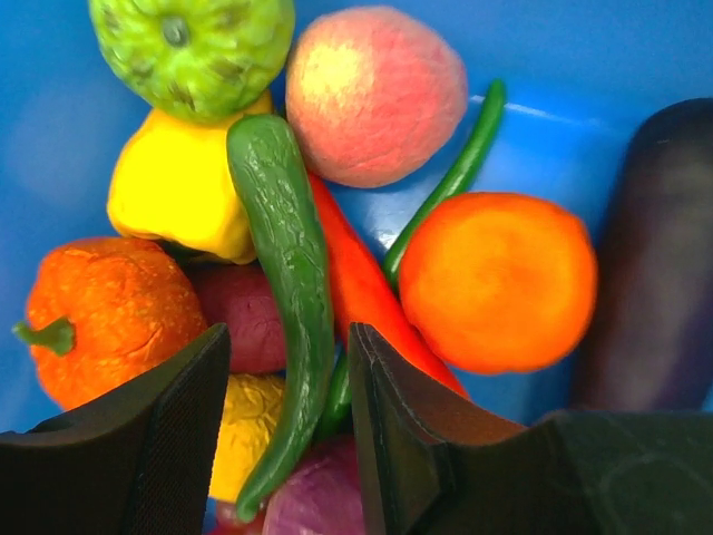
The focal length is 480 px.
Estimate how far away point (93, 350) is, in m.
0.174
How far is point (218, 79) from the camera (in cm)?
16.6
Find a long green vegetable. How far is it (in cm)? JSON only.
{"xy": [482, 133], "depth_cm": 21.0}
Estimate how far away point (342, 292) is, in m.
0.202
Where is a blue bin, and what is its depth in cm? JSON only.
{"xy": [33, 116], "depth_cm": 18.4}
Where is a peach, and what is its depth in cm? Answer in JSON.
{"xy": [378, 84], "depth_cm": 16.9}
